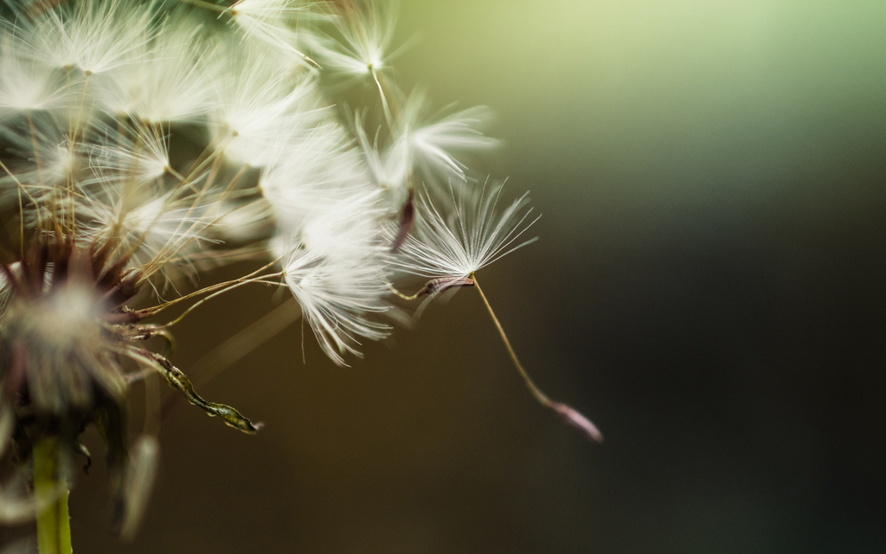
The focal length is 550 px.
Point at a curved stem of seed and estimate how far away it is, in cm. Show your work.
Pixel: (536, 392)
Opposite edges: (471, 274), (596, 441)
Apparent size = sqrt((596 - 471)^2 + (441 - 274)^2) = 209 px
True size ≈ 1.0 cm
Distance from the camera = focal length * true size / apparent size = 550 * 1.0 / 209 = 2.6 cm
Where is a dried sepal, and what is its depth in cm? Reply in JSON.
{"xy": [189, 389], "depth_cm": 2.8}
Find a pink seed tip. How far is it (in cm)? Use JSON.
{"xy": [578, 421], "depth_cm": 2.6}
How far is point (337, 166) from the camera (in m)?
0.039
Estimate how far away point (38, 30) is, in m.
0.036
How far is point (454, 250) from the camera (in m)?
0.037
